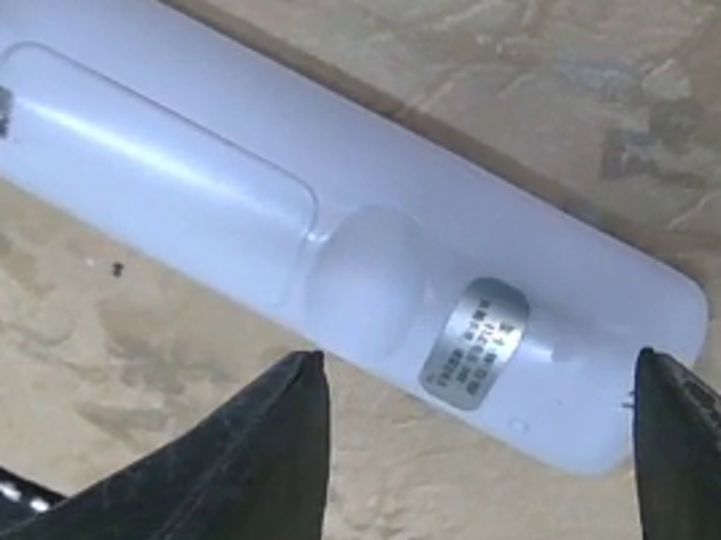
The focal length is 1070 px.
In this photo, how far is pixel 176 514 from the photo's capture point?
0.090 metres

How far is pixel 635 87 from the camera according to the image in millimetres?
171

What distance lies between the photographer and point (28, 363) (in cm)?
25.4

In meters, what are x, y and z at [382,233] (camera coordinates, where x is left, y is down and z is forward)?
(-0.004, -0.006, 0.178)

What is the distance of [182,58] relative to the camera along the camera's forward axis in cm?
18.3

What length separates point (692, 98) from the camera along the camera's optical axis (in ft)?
0.552

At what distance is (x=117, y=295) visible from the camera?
23.5cm

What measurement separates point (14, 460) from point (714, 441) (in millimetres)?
210

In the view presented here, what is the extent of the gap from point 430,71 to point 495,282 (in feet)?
0.127

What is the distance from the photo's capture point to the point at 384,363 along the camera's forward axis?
7.46 inches

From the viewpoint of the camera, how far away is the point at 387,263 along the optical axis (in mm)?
179

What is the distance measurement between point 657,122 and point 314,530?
8.7 cm

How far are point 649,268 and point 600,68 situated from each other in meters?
0.034

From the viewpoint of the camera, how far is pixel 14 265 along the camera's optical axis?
0.241m

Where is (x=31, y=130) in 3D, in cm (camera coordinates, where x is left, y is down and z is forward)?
(5.6, -2.4, 19.0)

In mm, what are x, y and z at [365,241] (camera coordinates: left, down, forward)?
(-1, -5, 179)

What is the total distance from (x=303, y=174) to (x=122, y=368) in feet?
0.285

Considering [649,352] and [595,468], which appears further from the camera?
[595,468]

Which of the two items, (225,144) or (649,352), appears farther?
(225,144)

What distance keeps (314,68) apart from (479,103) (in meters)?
0.031
